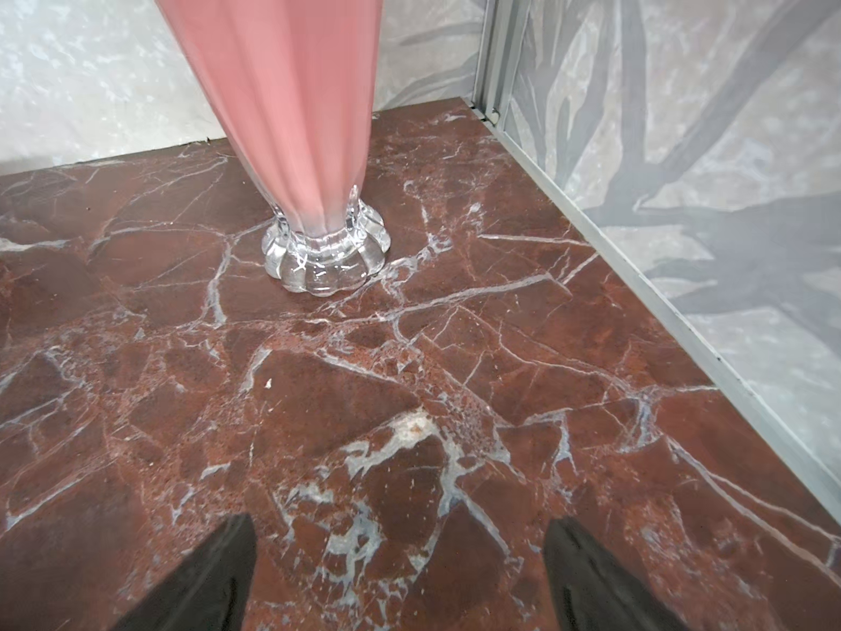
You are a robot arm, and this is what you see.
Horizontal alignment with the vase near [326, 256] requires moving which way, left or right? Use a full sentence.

To bring the tool in line with the vase near [326, 256], nudge it left.

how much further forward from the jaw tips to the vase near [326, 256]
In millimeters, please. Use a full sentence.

For the fingertips to be even with the vase near [326, 256], the arm must advance 171 mm.

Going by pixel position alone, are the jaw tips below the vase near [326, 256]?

Yes.

